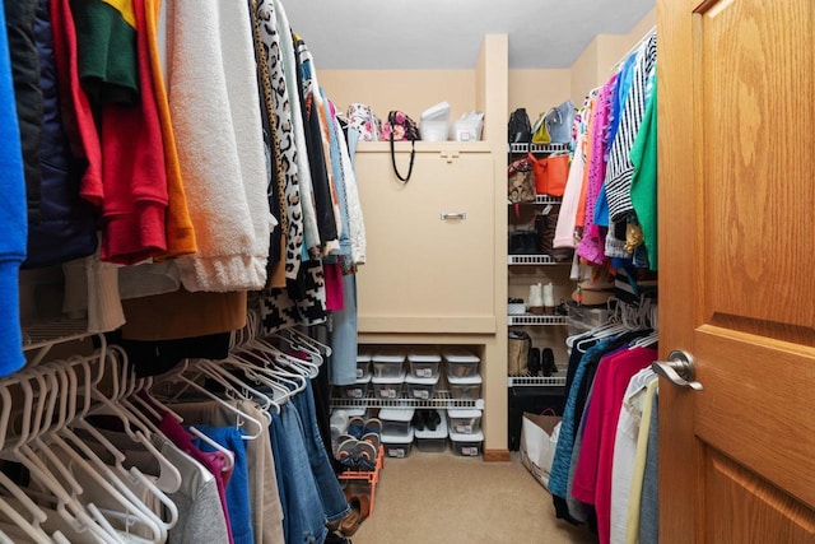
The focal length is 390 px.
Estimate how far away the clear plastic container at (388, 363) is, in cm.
222.3
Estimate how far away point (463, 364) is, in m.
2.21
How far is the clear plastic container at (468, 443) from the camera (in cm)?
216.8
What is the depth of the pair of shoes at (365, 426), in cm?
217.6
